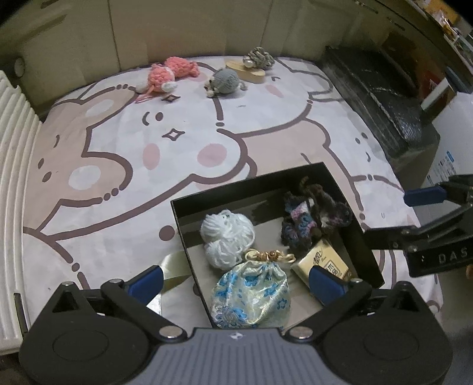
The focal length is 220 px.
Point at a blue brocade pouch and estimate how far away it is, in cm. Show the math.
Pixel: (251, 296)
Endpoints: (214, 286), (290, 293)
Apparent span = √((290 − 214)² + (293 − 286)²) = 76 px
Actual span ≈ 8.0 cm
Depth = focal length × actual span / apparent span = 220 × 8.0 / 76 = 23.2 cm
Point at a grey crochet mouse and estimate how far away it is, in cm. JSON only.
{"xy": [225, 80], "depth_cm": 33.9}
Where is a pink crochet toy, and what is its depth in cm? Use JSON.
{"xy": [171, 74], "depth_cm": 33.9}
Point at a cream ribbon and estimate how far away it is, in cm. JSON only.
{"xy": [174, 264], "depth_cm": 24.6}
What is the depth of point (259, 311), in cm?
20.5
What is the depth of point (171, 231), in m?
0.261
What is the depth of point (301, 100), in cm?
39.7
